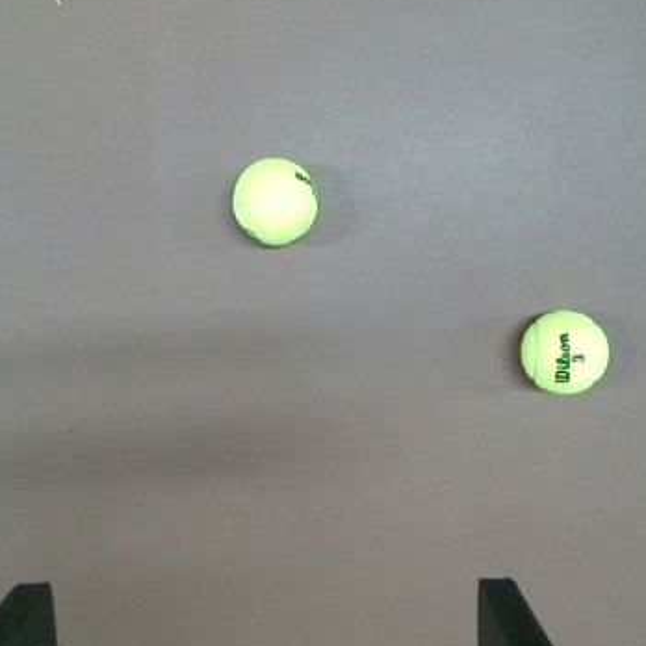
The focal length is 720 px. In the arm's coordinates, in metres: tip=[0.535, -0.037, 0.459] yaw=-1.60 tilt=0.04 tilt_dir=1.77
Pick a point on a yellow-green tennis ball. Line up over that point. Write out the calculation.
Yellow-green tennis ball: pixel (275, 199)
Where the gripper would land: (318, 333)
Offset right in the image ≈ -0.029 m
Offset up in the image ≈ 0.111 m
Image right, in the arm's axes = (cos(yaw), sin(yaw)) = (cos(-1.60), sin(-1.60)) = (-0.029, -1.000)
Image up, in the arm's axes = (-sin(yaw), cos(yaw)) = (1.000, -0.029)
Move = offset right × image right + offset up × image up = -0.029 × (-0.029, -1.000) + 0.111 × (1.000, -0.029) = (0.112, 0.026) m
Target = tip + move = (0.535, -0.037) + (0.112, 0.026) = (0.647, -0.011) m
Length of the move = √(0.112² + 0.026²) = 0.115 m
Lined up before the move (within 0.02 m)? 0.115 ≥ 0.02, so no
